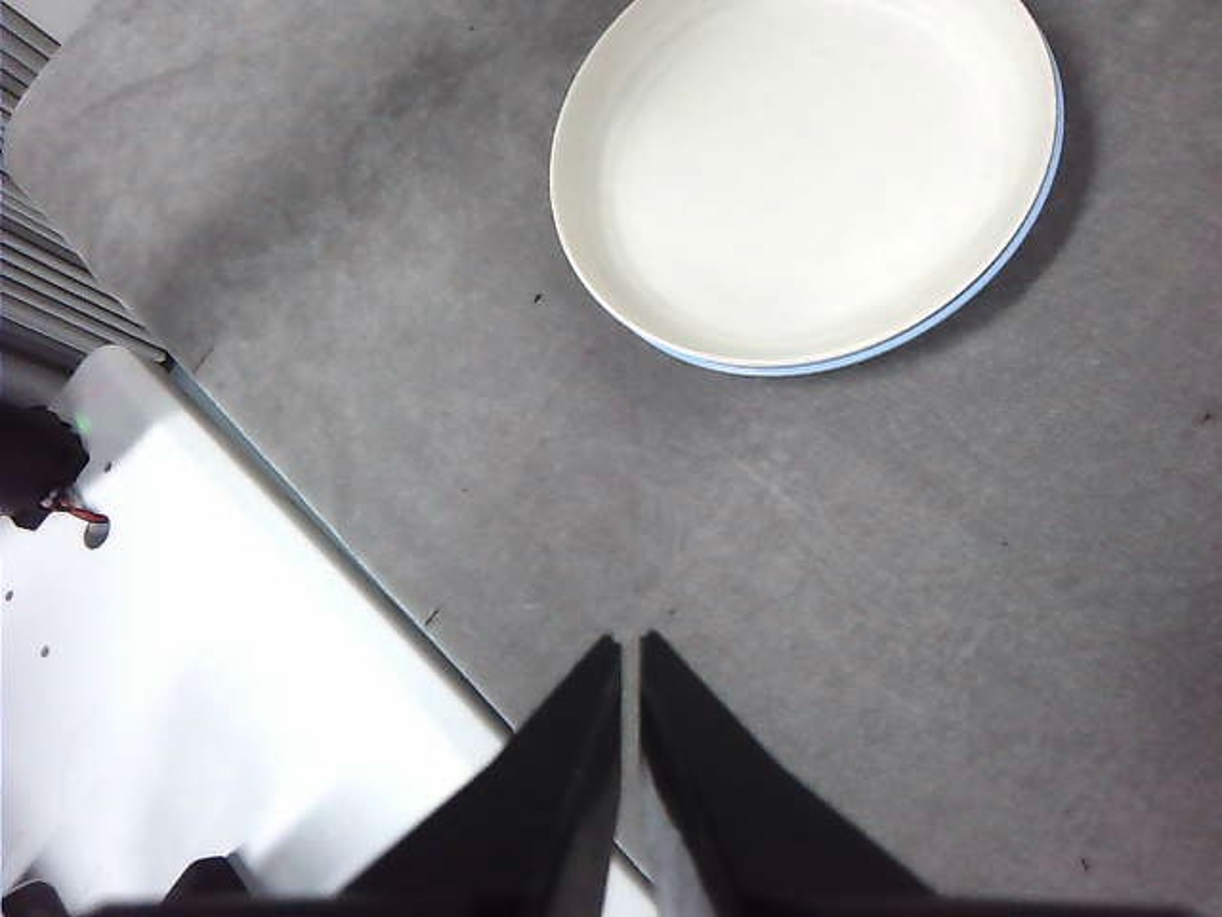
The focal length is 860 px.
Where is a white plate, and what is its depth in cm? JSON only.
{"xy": [802, 172], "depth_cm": 37.4}
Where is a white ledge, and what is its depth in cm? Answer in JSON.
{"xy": [174, 669], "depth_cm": 42.8}
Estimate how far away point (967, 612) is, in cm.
30.6
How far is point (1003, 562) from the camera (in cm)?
30.5
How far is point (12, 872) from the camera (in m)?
0.432
